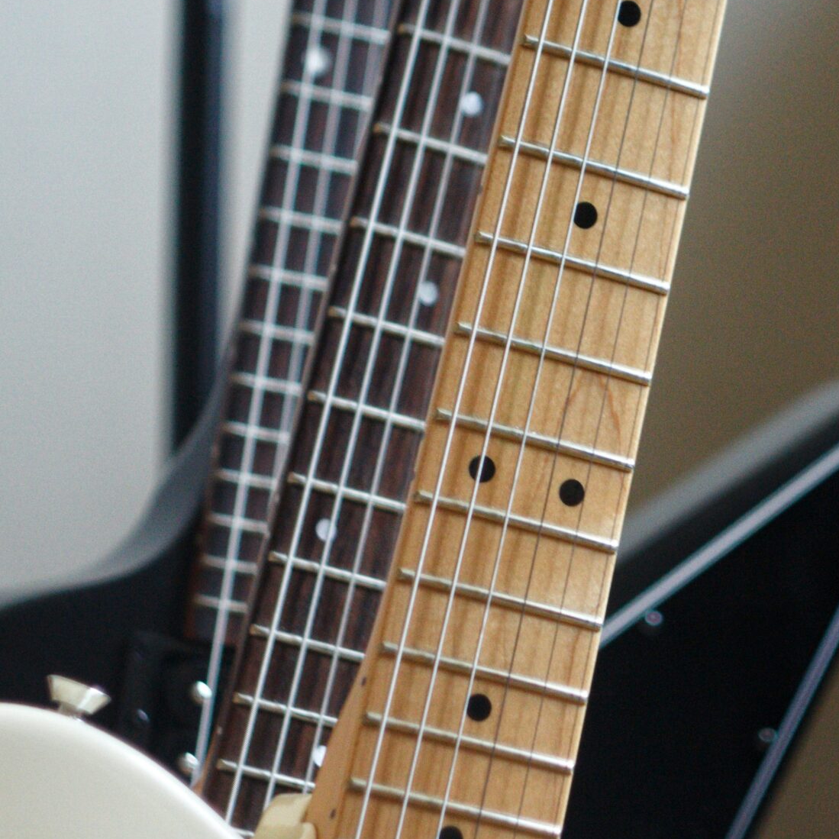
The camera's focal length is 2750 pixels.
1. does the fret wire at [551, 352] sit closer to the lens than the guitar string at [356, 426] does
Yep
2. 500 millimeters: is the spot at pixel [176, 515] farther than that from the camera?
Yep
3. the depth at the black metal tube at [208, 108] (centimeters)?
113.1 centimeters
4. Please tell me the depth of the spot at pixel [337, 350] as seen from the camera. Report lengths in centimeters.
83.5 centimeters
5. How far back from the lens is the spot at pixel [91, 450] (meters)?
1.359 meters
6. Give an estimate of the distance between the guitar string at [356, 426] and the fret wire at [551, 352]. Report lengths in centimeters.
16.8 centimeters
